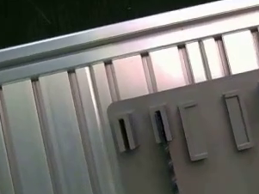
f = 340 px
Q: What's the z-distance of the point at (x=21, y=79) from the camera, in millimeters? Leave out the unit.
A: 381
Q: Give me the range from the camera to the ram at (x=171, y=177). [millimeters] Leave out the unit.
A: 345
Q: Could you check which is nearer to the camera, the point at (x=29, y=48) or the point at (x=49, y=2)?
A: point at (x=29, y=48)
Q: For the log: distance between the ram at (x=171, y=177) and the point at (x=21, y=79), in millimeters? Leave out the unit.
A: 188
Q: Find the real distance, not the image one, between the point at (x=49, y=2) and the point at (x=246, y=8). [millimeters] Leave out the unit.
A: 988
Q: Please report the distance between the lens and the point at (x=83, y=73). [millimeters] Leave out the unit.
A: 371
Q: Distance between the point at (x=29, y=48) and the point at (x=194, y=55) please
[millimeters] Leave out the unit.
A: 173
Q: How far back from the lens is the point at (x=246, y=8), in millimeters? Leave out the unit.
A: 348
